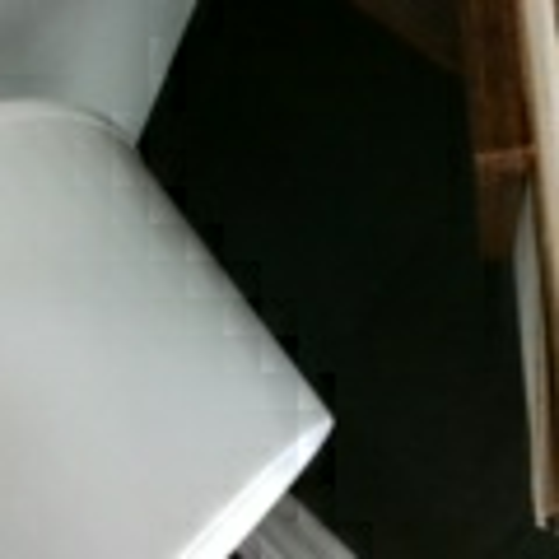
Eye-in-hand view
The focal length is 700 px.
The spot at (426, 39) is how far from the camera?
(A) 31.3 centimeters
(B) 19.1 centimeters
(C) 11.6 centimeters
(A) 31.3 centimeters
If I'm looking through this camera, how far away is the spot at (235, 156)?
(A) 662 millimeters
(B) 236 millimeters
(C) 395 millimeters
(A) 662 millimeters
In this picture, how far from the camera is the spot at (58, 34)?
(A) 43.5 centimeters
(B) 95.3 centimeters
(A) 43.5 centimeters
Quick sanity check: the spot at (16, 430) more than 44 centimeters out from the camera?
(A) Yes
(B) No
(B) No
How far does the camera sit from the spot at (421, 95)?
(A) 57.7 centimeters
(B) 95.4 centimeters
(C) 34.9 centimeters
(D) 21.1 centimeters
(A) 57.7 centimeters
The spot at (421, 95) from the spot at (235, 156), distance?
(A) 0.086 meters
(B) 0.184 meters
(B) 0.184 meters
